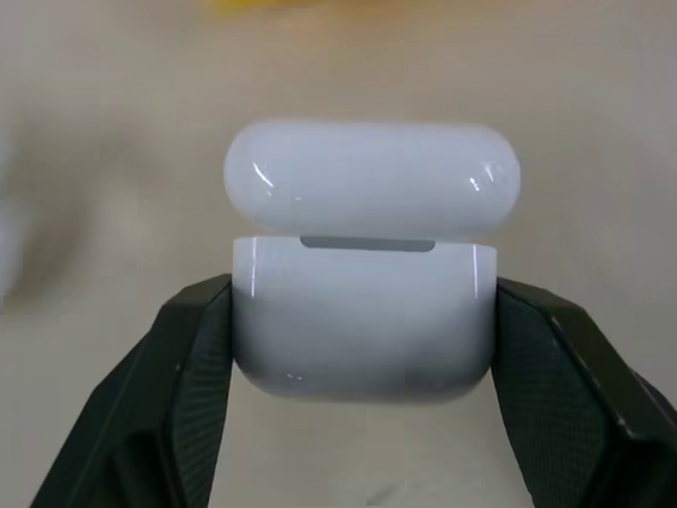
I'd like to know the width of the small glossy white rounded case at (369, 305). 4.8 cm.
